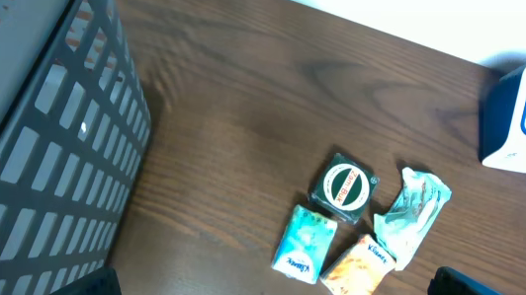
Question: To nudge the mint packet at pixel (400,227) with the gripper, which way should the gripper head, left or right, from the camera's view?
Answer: right

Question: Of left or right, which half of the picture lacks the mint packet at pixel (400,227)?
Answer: left

